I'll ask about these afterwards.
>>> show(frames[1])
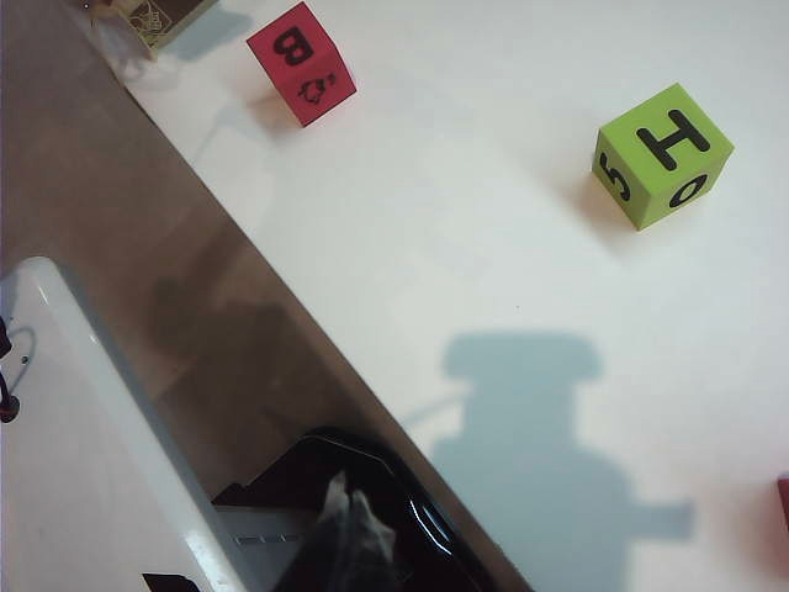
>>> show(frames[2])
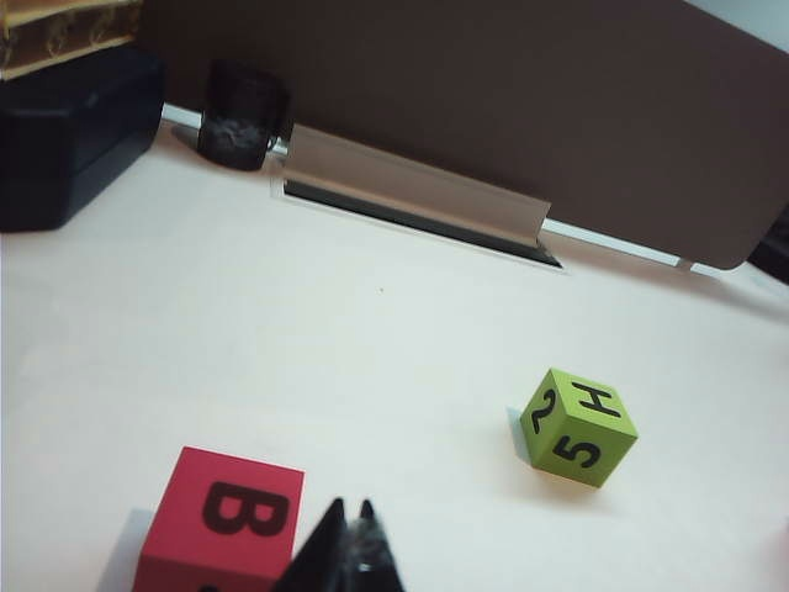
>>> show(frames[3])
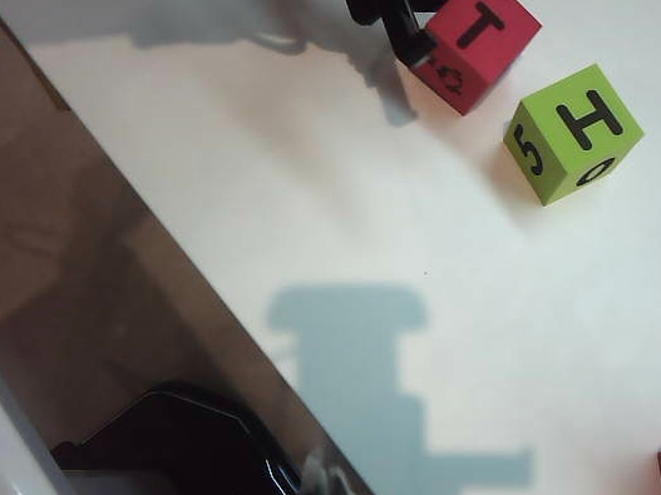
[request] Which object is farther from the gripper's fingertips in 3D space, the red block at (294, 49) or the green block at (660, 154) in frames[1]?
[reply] The red block
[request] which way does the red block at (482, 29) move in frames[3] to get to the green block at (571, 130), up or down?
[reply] Down
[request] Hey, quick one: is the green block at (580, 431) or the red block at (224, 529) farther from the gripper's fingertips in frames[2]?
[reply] The green block
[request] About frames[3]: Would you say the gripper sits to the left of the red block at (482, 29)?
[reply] Yes
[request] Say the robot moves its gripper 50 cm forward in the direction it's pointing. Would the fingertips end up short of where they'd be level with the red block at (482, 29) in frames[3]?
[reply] No
